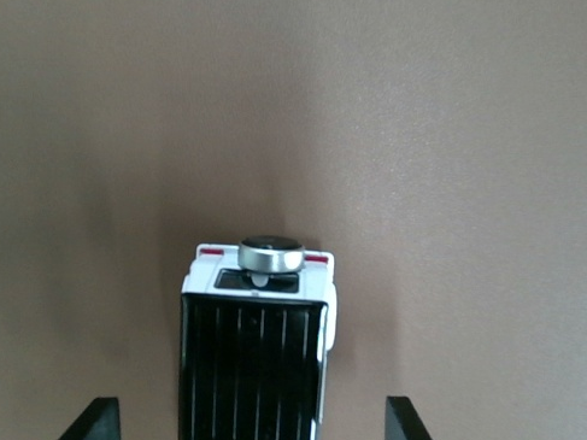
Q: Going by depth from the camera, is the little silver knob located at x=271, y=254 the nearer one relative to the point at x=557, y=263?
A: yes
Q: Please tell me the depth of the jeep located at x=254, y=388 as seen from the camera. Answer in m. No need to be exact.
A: 0.13
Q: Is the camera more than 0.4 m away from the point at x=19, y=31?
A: no
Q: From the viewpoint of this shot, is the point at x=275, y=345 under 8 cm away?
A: no
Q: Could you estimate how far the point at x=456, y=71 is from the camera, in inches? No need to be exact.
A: 7
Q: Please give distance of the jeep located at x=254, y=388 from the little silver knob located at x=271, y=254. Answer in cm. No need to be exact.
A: 4
